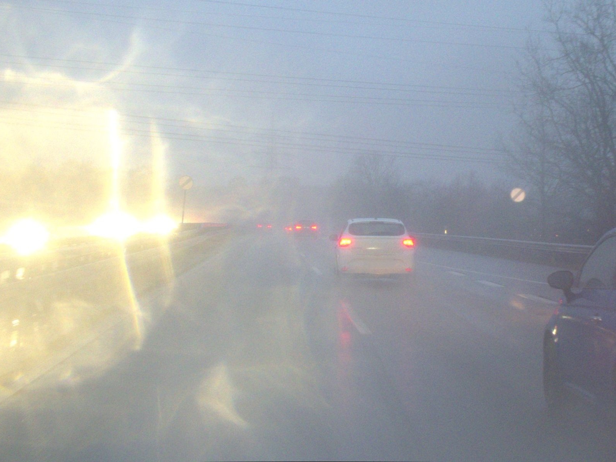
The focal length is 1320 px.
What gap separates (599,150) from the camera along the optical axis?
53571mm

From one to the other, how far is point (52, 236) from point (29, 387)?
91.0ft

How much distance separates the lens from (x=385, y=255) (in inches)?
1069

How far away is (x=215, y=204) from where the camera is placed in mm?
53517

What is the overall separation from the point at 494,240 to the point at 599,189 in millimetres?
4692

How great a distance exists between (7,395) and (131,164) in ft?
139

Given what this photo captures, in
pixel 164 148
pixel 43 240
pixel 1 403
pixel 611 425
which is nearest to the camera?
pixel 611 425

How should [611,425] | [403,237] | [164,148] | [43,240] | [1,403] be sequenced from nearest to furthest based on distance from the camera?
1. [611,425]
2. [1,403]
3. [403,237]
4. [43,240]
5. [164,148]

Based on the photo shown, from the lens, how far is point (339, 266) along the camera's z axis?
2737 cm

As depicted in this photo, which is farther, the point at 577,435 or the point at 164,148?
the point at 164,148

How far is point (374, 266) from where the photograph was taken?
27.2m

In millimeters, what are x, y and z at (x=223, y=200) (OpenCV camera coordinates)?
(-3421, -1245, 53542)

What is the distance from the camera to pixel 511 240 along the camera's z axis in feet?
178

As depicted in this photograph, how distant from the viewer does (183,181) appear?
175 ft

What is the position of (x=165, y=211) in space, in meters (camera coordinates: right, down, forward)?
(-5.77, -0.79, 53.49)

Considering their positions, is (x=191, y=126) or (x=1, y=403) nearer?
(x=1, y=403)

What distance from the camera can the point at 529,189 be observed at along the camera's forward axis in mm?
54106

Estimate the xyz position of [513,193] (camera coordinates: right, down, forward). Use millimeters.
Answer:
(8416, -1514, 54142)

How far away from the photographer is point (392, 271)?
27228mm

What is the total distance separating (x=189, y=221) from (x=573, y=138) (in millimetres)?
15935

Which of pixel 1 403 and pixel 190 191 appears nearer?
pixel 1 403

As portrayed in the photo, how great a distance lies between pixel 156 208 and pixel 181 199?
1.06 m

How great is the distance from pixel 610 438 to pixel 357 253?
2053cm
